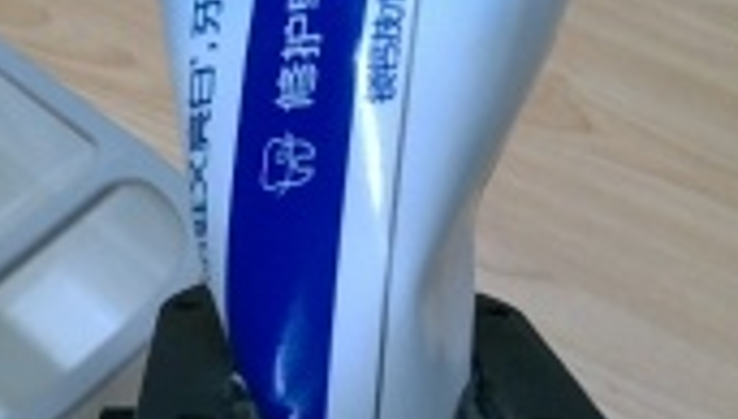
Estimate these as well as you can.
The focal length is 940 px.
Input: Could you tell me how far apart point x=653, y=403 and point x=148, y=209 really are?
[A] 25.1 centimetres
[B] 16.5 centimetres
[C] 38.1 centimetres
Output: B
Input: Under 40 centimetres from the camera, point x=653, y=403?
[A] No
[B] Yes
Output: B
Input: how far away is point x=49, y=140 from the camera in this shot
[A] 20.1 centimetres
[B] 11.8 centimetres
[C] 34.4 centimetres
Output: A
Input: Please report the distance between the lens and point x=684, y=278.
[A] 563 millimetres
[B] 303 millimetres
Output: B
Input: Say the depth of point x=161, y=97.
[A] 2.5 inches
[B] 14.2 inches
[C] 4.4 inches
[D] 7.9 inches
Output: B
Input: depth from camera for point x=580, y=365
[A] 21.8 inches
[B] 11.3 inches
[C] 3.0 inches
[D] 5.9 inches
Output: B
